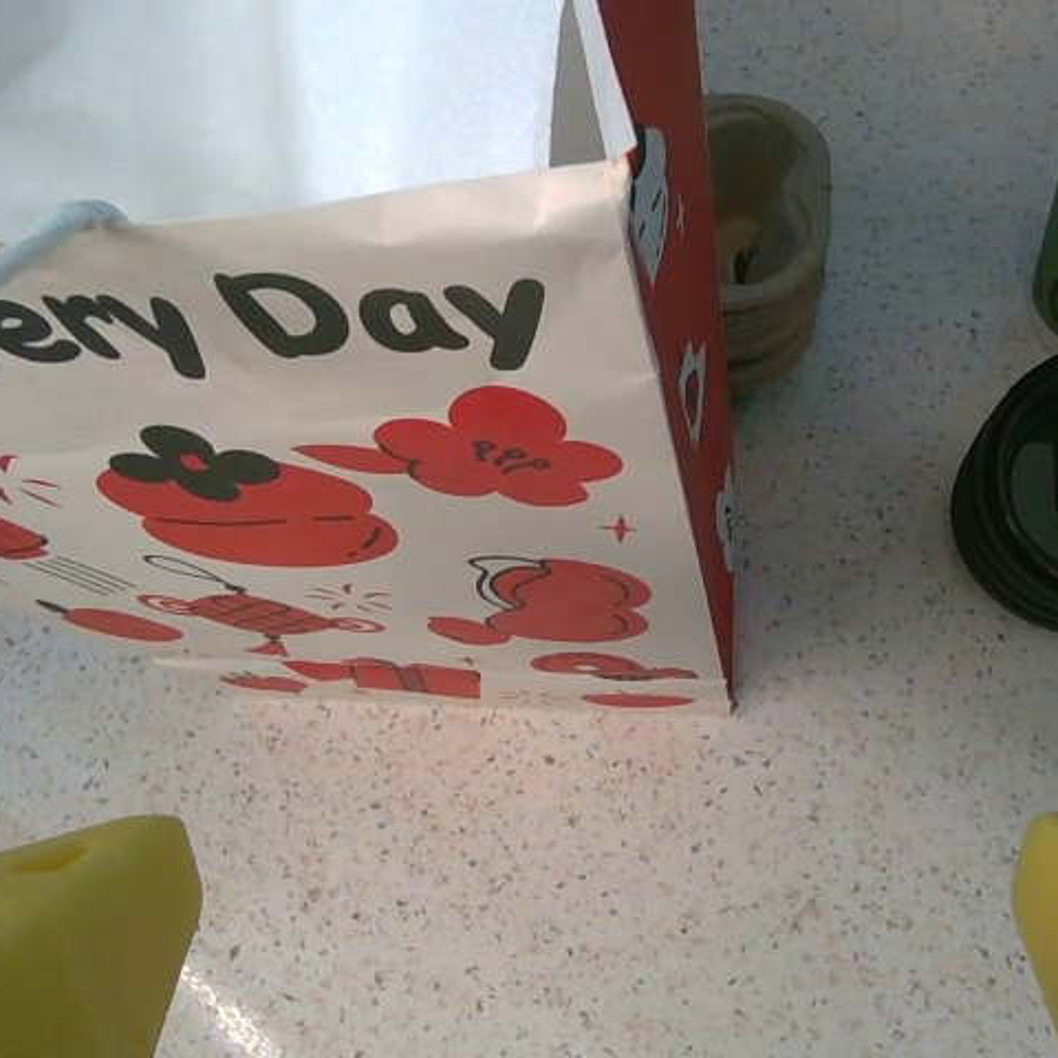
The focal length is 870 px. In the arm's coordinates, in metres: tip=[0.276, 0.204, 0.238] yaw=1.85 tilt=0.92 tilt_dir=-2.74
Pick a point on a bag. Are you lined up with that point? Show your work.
Bag: pixel (389, 446)
Going straight down, the gripper lands at: (707, 924)
Error right in the picture ≈ -0.037 m
Error up in the picture ≈ 0.067 m
Picture right, in the arm's axes = (cos(yaw), sin(yaw)) = (cos(1.85), sin(1.85)) = (-0.276, 0.961)
Picture up, in the arm's axes = (-sin(yaw), cos(yaw)) = (-0.961, -0.276)
Move = error right × picture right + error up × picture up = -0.037 × (-0.276, 0.961) + 0.067 × (-0.961, -0.276) = (-0.054, -0.054) m
Target = tip + move = (0.276, 0.204) + (-0.054, -0.054) = (0.222, 0.150) m
Distance to move = √((-0.054)² + (-0.054)²) = 0.076 m
Lined up (within 0.02 m)? 0.076 ≥ 0.02, so no
